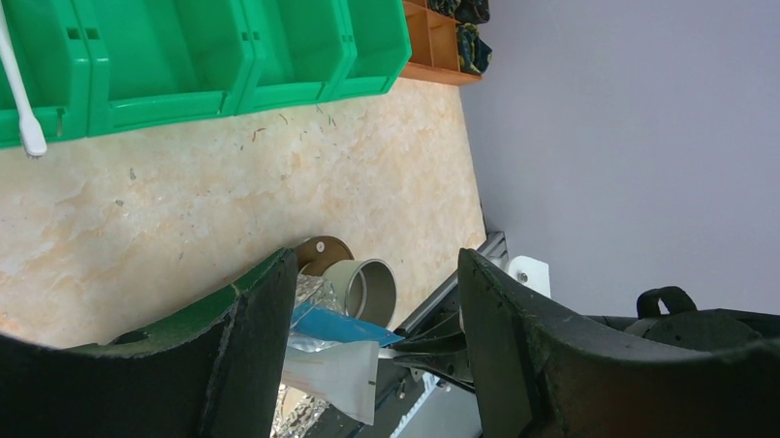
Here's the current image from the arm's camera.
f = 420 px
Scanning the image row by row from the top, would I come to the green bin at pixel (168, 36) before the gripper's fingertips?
Yes.

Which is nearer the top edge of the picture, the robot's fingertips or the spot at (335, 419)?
The robot's fingertips are nearer the top of the picture than the spot at (335, 419).

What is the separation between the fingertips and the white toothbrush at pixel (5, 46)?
About 0.271 m straight-line.

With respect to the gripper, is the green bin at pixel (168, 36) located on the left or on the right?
I'd say left.

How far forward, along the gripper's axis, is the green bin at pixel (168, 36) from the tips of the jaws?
It's 0.265 m.

